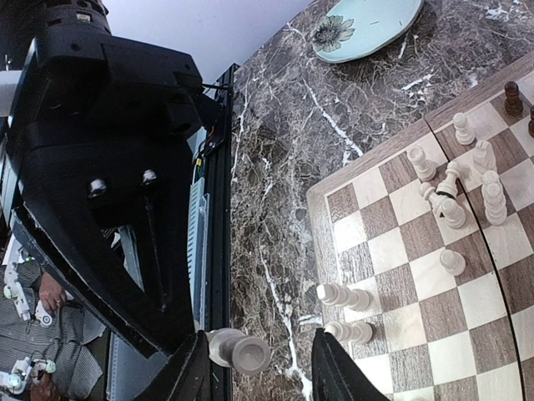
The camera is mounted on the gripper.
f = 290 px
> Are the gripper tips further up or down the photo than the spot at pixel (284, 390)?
The gripper tips are further up in the photo.
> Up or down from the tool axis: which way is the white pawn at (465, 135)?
For pointing at the white pawn at (465, 135), the required vertical shift in the gripper's own frame is up.
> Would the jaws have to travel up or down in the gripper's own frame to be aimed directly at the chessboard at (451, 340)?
In the gripper's frame, the vertical direction toward the chessboard at (451, 340) is down.
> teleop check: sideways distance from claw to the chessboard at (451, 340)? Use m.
For the chessboard at (451, 340): 0.124 m to the right.
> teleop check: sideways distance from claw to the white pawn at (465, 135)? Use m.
For the white pawn at (465, 135): 0.155 m to the right.
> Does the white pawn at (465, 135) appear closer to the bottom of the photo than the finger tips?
No.
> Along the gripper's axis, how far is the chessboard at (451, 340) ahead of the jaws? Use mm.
About 27 mm, forward only.
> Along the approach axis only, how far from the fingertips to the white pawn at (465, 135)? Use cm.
Approximately 11.7 cm.
